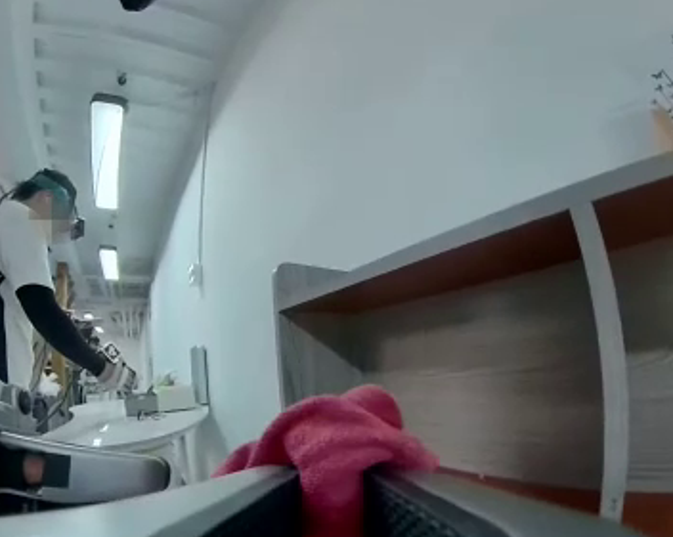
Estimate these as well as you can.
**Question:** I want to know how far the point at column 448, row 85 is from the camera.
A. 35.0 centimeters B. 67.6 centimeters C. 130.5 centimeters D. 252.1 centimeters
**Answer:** A. 35.0 centimeters

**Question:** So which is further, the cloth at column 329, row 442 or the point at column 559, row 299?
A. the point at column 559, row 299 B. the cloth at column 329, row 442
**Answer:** A. the point at column 559, row 299

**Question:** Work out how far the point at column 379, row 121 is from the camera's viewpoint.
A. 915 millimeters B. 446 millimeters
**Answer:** B. 446 millimeters

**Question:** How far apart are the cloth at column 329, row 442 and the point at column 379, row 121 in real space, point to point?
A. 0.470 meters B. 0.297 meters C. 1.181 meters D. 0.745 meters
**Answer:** A. 0.470 meters

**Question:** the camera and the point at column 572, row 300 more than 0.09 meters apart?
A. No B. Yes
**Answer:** B. Yes

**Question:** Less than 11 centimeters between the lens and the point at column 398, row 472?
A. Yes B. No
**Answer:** A. Yes

